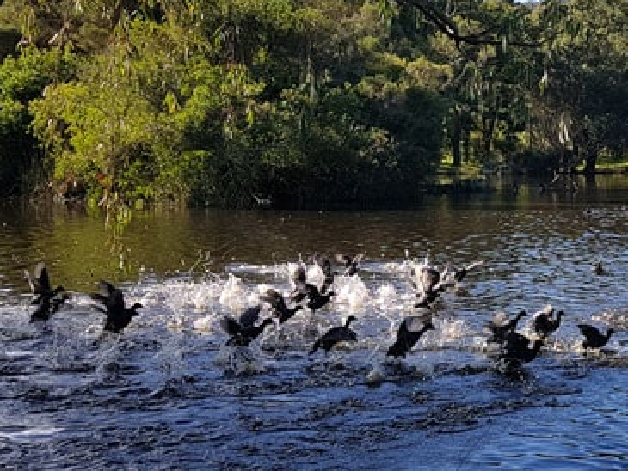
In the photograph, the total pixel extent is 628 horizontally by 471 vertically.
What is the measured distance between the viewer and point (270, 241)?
29.9 metres

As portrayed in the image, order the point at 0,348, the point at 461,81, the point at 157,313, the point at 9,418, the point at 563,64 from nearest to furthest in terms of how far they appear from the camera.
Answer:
the point at 9,418, the point at 0,348, the point at 157,313, the point at 461,81, the point at 563,64

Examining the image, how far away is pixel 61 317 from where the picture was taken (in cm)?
1711

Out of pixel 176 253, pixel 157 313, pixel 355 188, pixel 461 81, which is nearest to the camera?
pixel 157 313

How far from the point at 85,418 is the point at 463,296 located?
10.3m

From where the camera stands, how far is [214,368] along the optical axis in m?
13.6

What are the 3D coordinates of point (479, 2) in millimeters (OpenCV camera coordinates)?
(1519, -2143, 9972)

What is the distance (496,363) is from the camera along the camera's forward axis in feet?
44.9

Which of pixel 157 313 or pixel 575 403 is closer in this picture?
pixel 575 403

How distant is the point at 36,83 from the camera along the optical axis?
48943mm

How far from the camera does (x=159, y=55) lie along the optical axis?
1422 inches

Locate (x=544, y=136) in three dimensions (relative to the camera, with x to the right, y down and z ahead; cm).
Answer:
(1636, -702, 7716)

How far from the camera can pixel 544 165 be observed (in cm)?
7742

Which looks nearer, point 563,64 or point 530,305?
point 530,305

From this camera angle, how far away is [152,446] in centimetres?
1015

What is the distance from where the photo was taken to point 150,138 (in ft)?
133

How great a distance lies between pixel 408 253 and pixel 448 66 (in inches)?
1134

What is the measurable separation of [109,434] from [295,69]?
3601cm

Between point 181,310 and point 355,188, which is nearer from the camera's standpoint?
point 181,310

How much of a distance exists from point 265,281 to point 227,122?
41.3 feet

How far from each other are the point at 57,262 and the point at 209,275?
4526 millimetres

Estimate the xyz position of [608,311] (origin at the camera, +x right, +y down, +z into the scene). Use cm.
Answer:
(491, 128, 1822)

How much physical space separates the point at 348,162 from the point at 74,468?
34.1m
